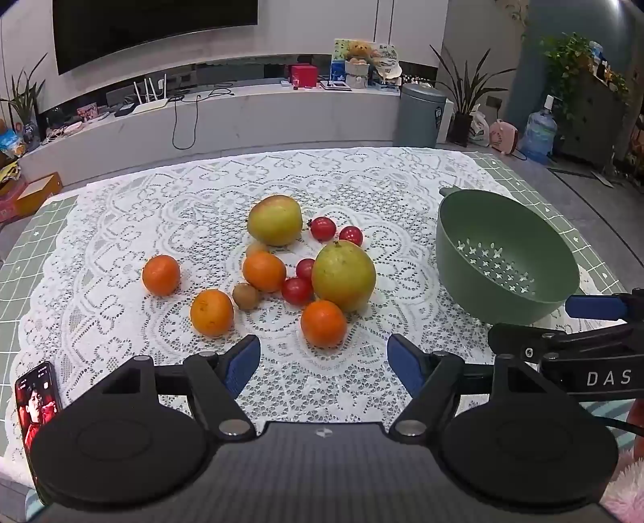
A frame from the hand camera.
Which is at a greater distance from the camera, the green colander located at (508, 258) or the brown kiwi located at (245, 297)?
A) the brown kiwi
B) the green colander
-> B
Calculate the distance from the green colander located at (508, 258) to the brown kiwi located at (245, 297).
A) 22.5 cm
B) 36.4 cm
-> B
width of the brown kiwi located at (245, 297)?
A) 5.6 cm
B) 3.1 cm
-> B
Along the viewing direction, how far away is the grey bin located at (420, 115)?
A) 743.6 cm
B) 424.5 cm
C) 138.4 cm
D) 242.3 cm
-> C
